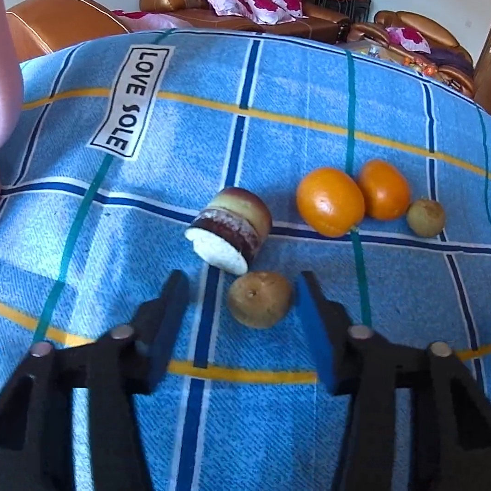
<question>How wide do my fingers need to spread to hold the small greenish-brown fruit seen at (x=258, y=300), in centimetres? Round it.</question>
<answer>3 cm.</answer>
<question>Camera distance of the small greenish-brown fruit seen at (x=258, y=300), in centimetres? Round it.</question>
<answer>11 cm.</answer>
